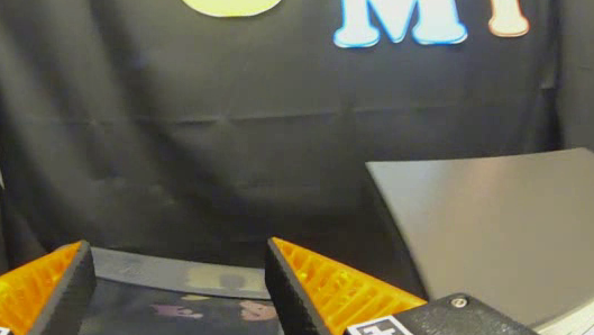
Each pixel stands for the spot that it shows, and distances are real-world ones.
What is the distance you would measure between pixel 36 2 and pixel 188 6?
1.245 feet

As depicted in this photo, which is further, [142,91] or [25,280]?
[142,91]

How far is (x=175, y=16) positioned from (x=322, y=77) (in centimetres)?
39.9

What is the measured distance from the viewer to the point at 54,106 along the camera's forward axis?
28.06 inches

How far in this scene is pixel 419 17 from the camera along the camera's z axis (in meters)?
0.848

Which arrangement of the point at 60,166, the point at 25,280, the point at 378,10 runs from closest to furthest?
the point at 25,280, the point at 60,166, the point at 378,10

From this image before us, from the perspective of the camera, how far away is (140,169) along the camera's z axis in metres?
0.840

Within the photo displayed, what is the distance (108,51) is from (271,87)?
1.340ft

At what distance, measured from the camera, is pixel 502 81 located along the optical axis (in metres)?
0.918

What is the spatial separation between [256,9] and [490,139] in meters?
0.778

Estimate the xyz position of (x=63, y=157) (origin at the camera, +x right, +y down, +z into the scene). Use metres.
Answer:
(-0.548, -0.006, 0.751)

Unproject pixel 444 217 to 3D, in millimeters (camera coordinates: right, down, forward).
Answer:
(134, 56, 311)

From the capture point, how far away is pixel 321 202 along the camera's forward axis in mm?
961

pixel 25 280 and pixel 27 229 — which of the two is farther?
pixel 27 229

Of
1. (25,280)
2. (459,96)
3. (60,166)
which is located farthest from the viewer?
(459,96)

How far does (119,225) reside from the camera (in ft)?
2.787

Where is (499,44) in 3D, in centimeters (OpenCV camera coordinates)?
(60.4, -33.9, 88.0)

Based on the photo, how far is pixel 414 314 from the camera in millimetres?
94

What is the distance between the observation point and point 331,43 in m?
0.863

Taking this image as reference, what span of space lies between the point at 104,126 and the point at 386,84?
70.8 cm

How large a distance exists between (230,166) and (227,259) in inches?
11.43

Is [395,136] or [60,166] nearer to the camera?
[60,166]

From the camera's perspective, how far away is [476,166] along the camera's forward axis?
0.408 meters
